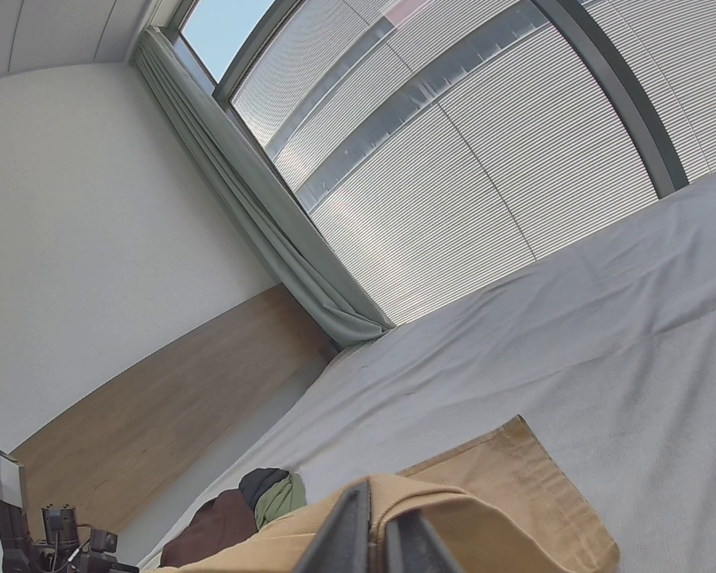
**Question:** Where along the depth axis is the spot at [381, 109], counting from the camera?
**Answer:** Somewhere near 114.1 centimetres.

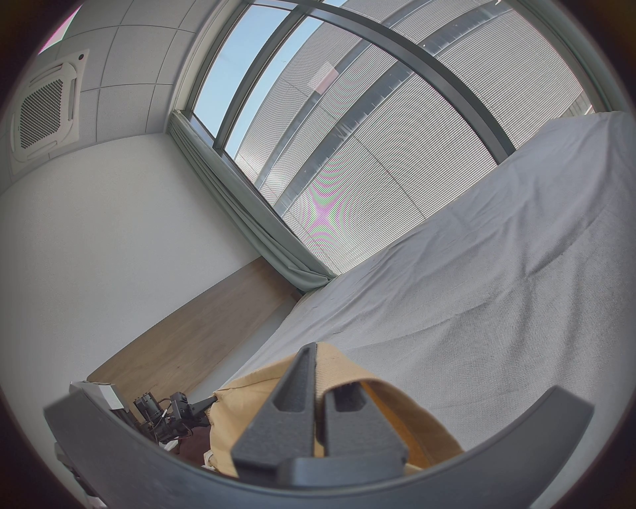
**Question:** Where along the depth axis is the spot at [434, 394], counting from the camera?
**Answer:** Somewhere near 14.8 centimetres.

